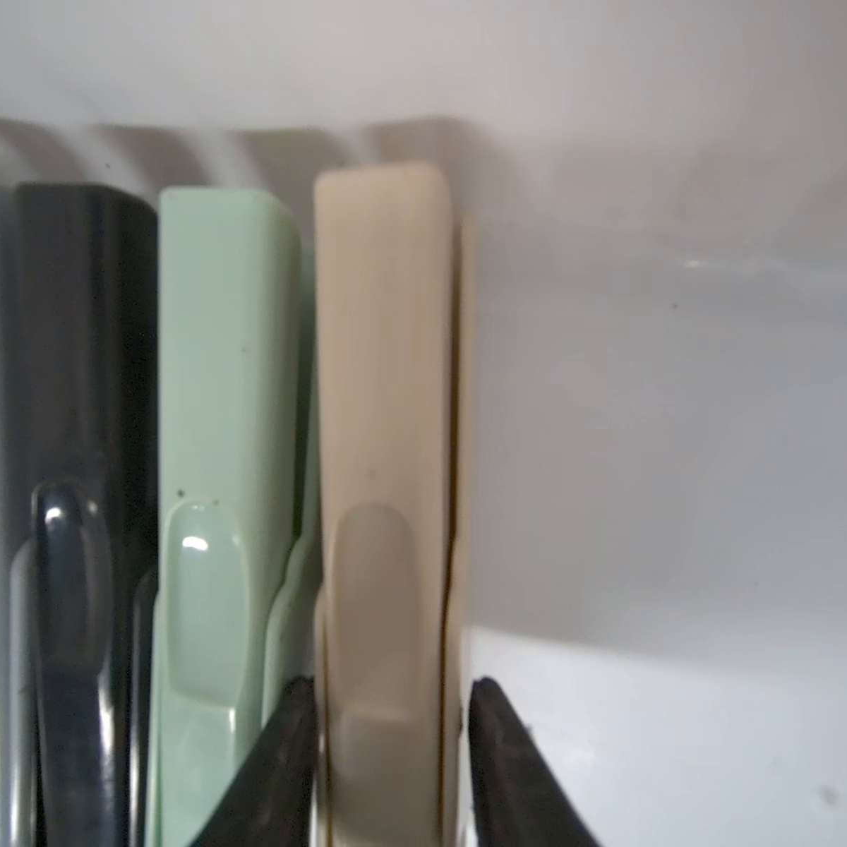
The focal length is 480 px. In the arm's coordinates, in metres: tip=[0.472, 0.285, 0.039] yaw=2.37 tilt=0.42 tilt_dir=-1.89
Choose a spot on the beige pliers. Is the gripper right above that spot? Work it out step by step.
Beige pliers: at (384, 365)
Spot straight below the gripper: (391, 698)
Offset right in the picture ≈ 0.002 m
Offset up in the picture ≈ 0.061 m
Picture right, in the arm's axes = (cos(yaw), sin(yaw)) = (cos(2.37), sin(2.37)) = (-0.717, 0.697)
Picture up, in the arm's axes = (-sin(yaw), cos(yaw)) = (-0.697, -0.717)
Move = offset right × picture right + offset up × picture up = 0.002 × (-0.717, 0.697) + 0.061 × (-0.697, -0.717) = (-0.044, -0.042) m
Goal = tip + move = (0.472, 0.285) + (-0.044, -0.042) = (0.428, 0.243) m
Distance to move = √((-0.044)² + (-0.042)²) = 0.061 m
Lined up (within 0.02 m)? 0.061 ≥ 0.02, so no
